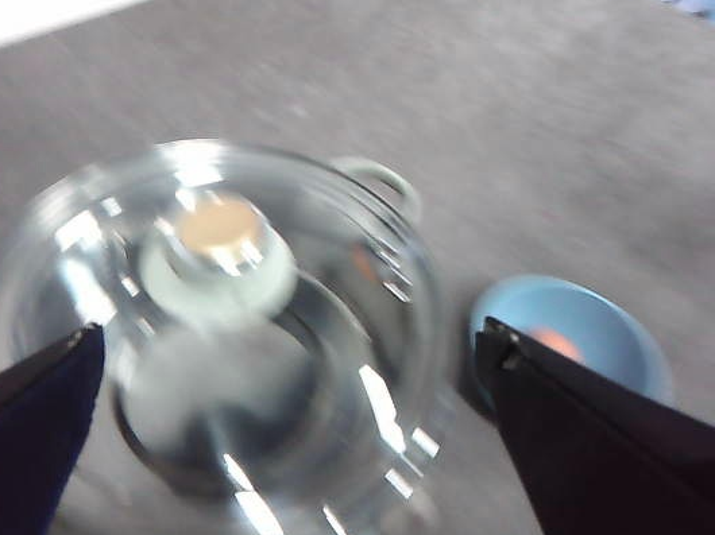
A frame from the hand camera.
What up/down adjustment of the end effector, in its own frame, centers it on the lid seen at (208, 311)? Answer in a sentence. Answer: It's 6.7 centimetres down.
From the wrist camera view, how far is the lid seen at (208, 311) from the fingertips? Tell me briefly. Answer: Estimated at 15.2 centimetres.
